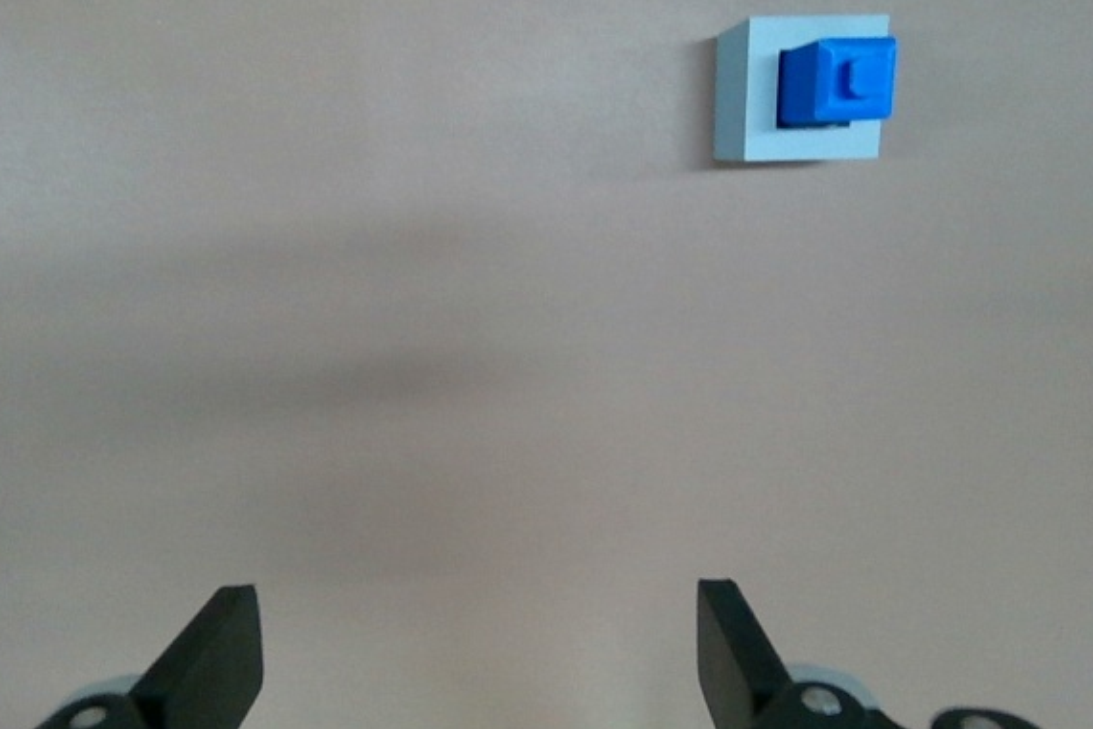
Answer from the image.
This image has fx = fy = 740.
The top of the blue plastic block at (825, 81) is 12.9 centimetres above the tabletop.
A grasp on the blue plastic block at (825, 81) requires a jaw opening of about 6.7 centimetres.
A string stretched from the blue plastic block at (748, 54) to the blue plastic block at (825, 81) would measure 6.2 centimetres.
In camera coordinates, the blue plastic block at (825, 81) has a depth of 43.5 centimetres.
